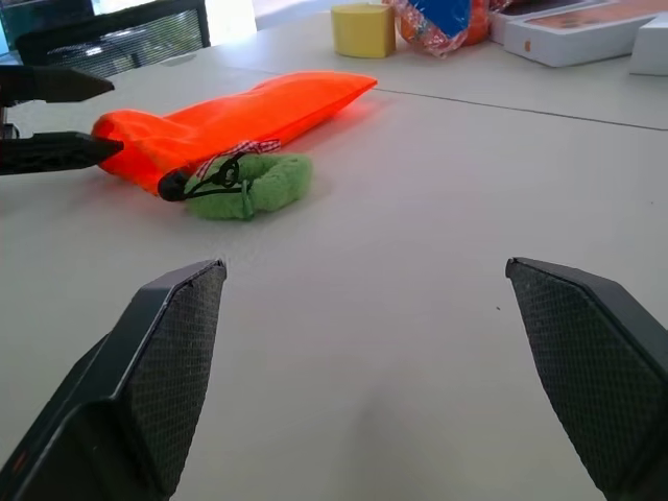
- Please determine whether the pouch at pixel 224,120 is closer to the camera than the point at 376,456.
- nope
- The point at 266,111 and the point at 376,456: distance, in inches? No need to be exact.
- 10 inches
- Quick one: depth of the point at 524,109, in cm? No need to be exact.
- 29 centimeters
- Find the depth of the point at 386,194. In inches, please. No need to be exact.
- 9 inches
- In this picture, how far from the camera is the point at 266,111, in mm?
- 307 millimeters
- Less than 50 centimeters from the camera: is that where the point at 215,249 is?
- yep
